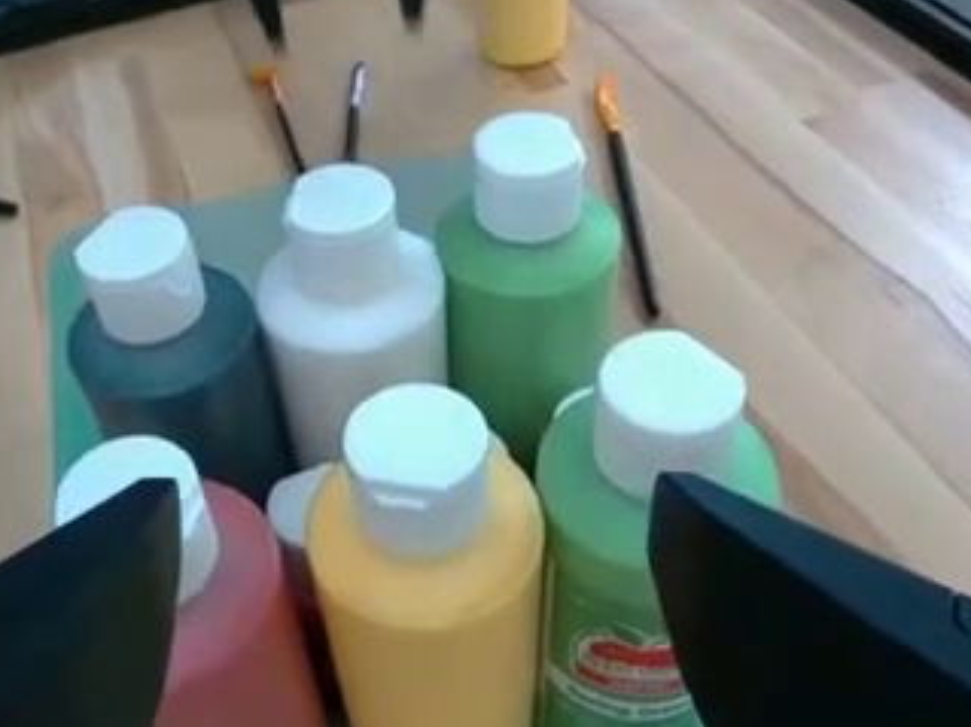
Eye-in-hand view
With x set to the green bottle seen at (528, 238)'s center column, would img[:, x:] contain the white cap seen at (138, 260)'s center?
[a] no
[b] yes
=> [a] no
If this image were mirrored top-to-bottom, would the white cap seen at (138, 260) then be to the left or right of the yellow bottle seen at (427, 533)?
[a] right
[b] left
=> [b] left
